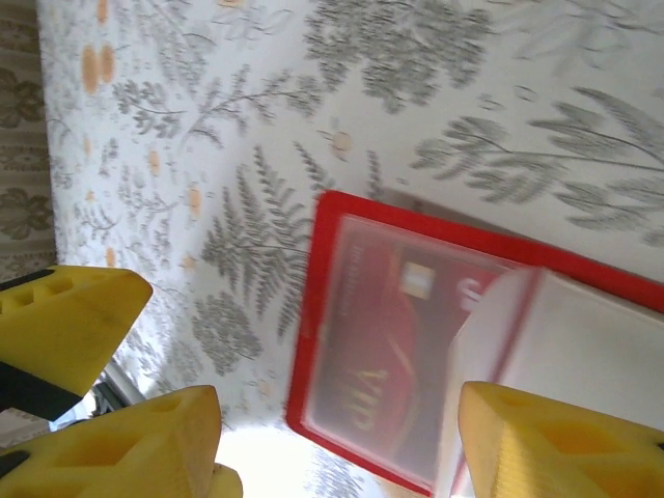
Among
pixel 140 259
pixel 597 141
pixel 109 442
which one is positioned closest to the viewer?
pixel 109 442

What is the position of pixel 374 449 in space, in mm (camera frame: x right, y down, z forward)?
(15, 79, 158)

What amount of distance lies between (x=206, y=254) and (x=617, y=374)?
214 millimetres

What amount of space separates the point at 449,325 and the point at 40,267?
2.008ft

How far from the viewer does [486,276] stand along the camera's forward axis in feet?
0.402

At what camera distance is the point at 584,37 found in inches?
4.19

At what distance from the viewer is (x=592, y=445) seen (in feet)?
0.228

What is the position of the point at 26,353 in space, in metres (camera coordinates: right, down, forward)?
(-0.118, 0.040, 0.153)

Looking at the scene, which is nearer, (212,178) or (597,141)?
(597,141)

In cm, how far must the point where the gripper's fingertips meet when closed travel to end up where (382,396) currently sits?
6.2

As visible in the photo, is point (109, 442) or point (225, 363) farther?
point (225, 363)

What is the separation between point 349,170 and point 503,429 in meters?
0.117

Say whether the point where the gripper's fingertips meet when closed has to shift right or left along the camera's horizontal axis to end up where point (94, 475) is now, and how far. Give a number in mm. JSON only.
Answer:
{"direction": "left", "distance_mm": 36}

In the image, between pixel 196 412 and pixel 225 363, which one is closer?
pixel 196 412

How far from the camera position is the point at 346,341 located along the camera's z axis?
0.499 ft

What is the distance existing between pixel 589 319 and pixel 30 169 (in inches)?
24.64

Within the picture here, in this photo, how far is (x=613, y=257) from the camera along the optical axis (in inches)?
4.27

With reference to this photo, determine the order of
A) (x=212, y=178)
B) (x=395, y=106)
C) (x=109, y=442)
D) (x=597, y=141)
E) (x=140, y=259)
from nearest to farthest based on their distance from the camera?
1. (x=109, y=442)
2. (x=597, y=141)
3. (x=395, y=106)
4. (x=212, y=178)
5. (x=140, y=259)

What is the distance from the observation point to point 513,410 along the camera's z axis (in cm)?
7.5

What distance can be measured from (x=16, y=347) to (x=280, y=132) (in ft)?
0.451

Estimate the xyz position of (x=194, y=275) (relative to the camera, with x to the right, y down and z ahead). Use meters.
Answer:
(-0.092, 0.018, 0.266)

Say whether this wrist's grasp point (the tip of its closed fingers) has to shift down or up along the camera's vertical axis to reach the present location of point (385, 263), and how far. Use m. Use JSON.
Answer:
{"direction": "up", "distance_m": 0.031}

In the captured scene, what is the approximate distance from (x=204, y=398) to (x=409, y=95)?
0.117 m

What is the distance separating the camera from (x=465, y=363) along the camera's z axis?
0.435ft

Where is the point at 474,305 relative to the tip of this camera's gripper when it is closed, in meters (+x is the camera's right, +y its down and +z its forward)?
(0.042, -0.018, 0.033)

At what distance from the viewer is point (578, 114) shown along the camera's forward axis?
4.31 inches

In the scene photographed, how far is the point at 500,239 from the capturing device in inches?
4.75
